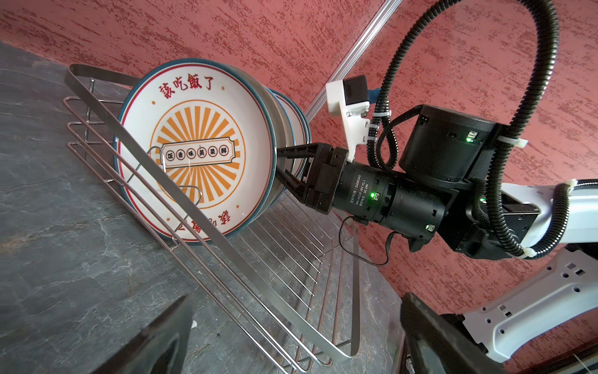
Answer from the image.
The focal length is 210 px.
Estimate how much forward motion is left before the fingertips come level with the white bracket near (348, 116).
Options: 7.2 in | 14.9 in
7.2 in

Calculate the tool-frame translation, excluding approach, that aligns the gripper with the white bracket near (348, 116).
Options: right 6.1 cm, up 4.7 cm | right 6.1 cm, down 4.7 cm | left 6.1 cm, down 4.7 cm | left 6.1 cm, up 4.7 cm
right 6.1 cm, up 4.7 cm

